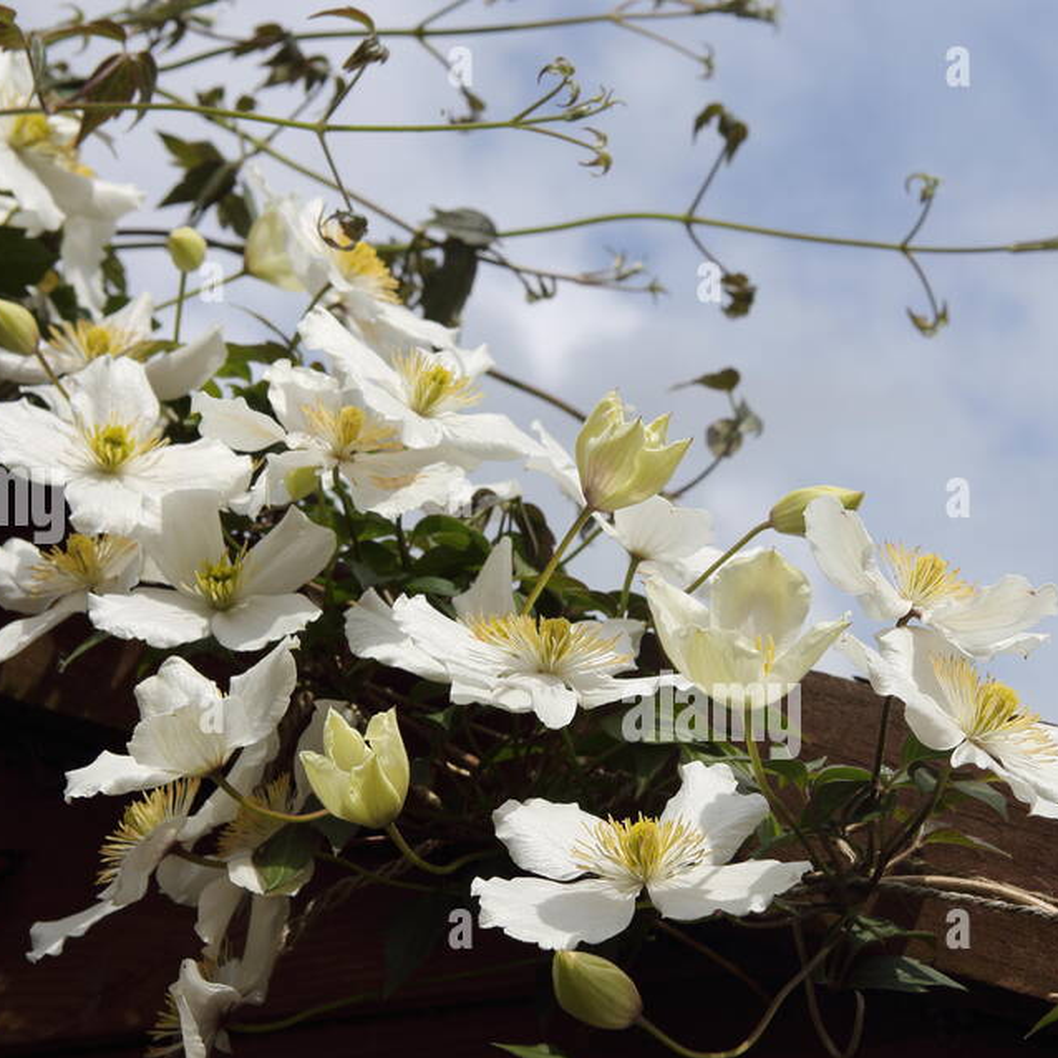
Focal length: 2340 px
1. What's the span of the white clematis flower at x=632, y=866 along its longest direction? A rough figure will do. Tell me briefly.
Roughly 64 millimeters.
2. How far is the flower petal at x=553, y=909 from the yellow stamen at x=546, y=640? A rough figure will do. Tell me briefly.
Roughly 63 millimeters in a straight line.
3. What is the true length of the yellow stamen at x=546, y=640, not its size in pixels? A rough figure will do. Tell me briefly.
Around 32 millimeters long.
